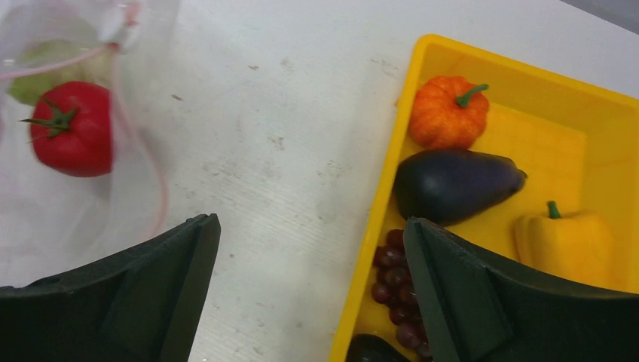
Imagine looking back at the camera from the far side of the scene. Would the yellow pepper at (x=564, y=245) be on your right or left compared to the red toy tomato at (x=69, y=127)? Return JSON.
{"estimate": "left"}
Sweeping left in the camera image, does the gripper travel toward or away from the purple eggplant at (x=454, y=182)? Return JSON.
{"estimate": "away from"}
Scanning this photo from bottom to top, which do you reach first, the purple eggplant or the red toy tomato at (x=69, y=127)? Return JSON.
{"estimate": "the purple eggplant"}
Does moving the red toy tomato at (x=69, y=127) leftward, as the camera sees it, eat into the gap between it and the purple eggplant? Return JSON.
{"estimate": "no"}
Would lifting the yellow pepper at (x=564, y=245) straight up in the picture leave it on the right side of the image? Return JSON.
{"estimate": "yes"}
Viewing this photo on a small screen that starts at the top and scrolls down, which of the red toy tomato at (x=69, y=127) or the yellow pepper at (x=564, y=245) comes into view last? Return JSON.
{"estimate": "the yellow pepper"}
